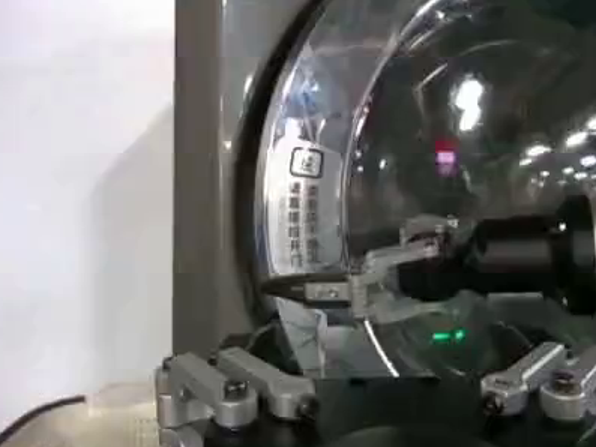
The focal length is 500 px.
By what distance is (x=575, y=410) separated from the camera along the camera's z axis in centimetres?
12.4

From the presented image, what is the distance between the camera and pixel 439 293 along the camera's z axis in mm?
273

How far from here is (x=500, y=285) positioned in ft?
0.861

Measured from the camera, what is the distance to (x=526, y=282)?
0.843 feet

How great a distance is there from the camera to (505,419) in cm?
12.7

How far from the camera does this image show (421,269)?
0.274 m

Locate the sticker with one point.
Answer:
[301, 210]
